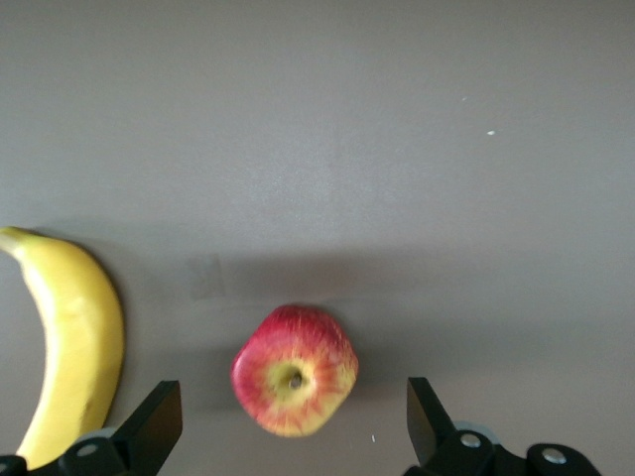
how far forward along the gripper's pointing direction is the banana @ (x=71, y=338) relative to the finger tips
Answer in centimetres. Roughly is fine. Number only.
7

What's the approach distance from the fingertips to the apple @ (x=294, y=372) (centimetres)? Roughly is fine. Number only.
5

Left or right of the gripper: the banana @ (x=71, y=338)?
left

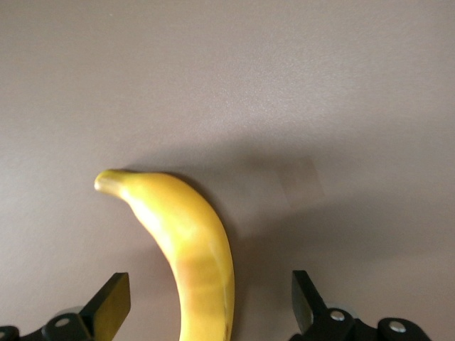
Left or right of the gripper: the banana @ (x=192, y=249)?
left

